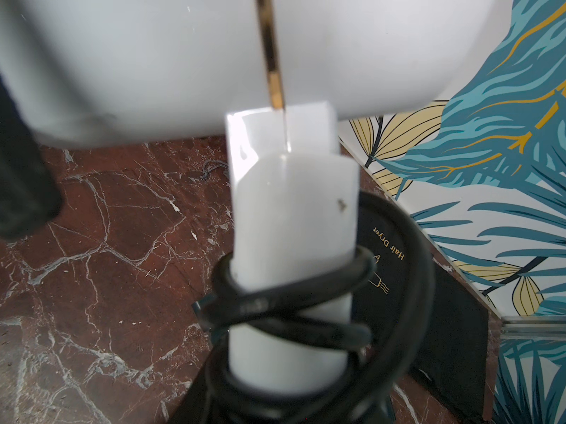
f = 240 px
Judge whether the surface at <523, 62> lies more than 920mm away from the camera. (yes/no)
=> no
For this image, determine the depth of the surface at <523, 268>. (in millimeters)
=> approx. 551mm
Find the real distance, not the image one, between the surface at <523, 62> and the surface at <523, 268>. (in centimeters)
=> approx. 41.3cm
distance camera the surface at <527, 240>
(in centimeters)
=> approx. 51.5cm
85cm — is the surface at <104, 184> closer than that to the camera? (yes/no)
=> yes
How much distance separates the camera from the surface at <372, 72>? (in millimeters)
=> approx. 60mm
